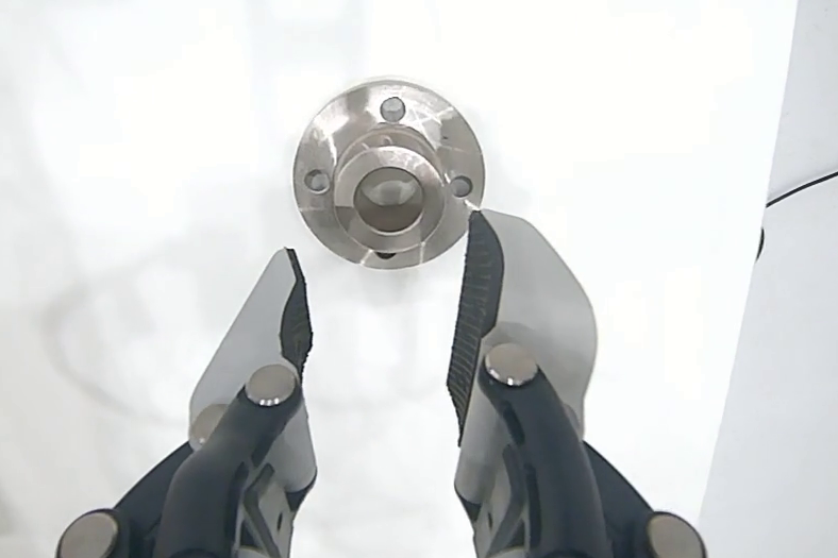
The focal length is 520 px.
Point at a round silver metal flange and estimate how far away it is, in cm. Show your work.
Pixel: (389, 176)
Edge pixels: (294, 173), (483, 173)
Apparent size = 483 − 294 = 189 px
Actual size ≈ 5.3 cm
Depth = focal length × actual size / apparent size = 520 × 5.3 / 189 = 14.6 cm
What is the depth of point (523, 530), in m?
0.066
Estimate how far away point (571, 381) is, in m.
0.081
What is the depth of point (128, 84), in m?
0.142
